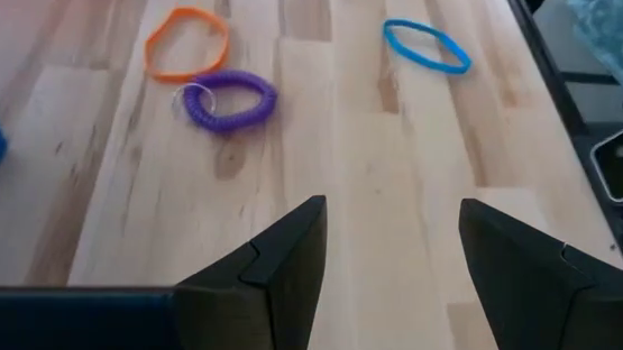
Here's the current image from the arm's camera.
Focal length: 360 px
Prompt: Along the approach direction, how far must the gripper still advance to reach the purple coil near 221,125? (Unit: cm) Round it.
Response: The purple coil near 221,125 is 11 centimeters ahead.

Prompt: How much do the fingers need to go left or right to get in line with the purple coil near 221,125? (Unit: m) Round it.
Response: Close to 0.09 meters to the left.

